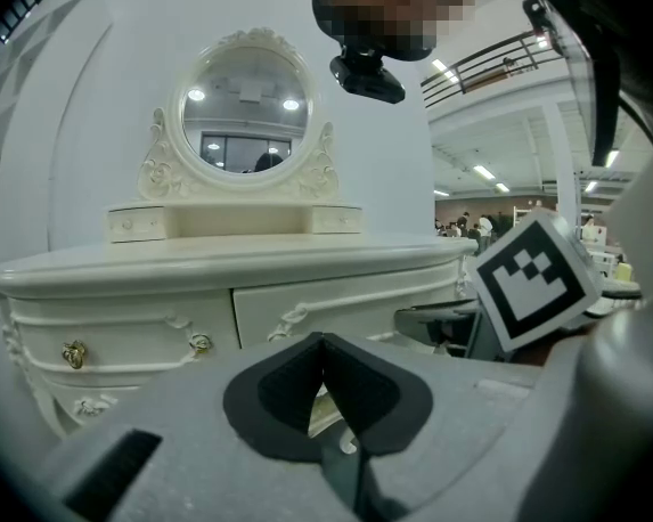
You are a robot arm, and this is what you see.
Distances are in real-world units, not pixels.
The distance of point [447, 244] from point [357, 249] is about 19.2 centimetres.
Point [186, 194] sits 38.5 centimetres from the camera.
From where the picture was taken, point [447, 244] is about 26.3 centimetres away.
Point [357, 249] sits 18.5 centimetres from the camera.
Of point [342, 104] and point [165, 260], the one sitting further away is point [342, 104].
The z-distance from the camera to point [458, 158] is 343.0 centimetres.
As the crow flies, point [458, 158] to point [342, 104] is 488.7 centimetres.
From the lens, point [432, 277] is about 24.5 centimetres away.
